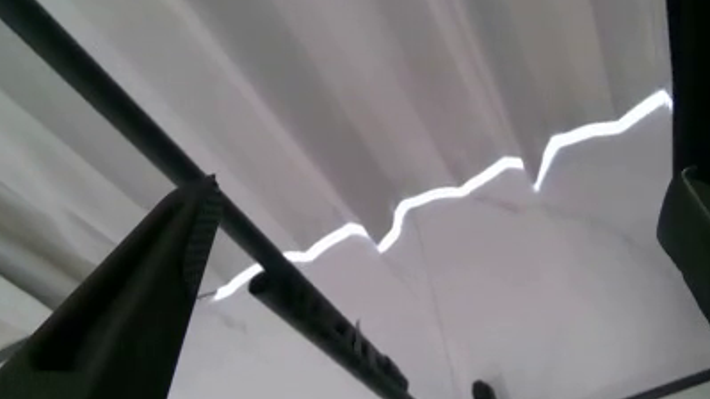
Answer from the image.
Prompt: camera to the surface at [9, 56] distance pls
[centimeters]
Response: approximately 108.5 cm

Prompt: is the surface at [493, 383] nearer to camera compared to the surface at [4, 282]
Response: yes

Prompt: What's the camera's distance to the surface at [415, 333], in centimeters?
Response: approximately 128.3 cm

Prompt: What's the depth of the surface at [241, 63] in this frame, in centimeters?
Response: approximately 113.9 cm

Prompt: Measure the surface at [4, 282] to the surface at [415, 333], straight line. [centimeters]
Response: approximately 96.8 cm

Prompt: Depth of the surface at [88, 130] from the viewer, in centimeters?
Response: approximately 122.7 cm

